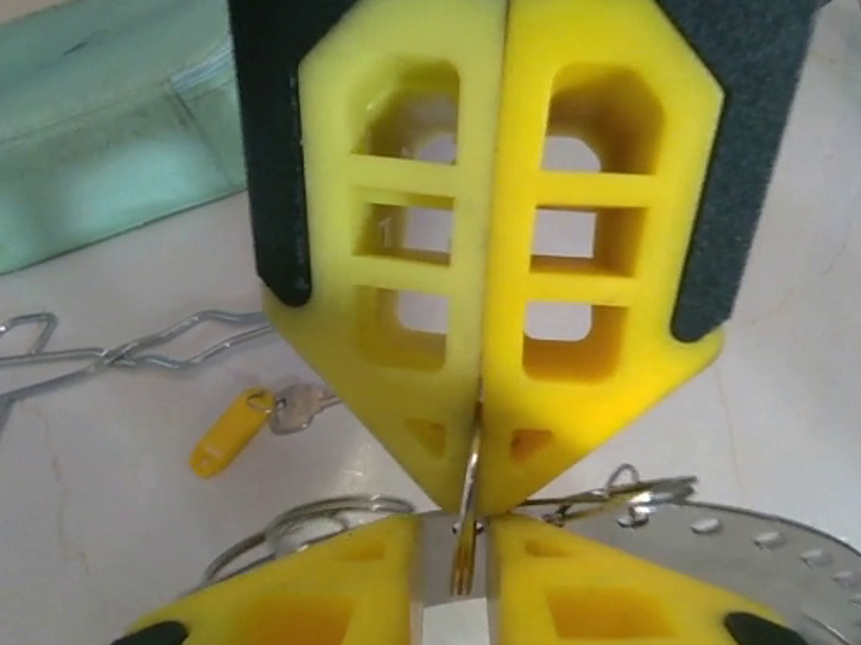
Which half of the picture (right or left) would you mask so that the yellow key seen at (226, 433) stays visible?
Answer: Right
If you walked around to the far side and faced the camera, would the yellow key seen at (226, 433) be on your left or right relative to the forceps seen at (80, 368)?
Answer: Left
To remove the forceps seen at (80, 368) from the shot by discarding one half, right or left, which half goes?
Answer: Left
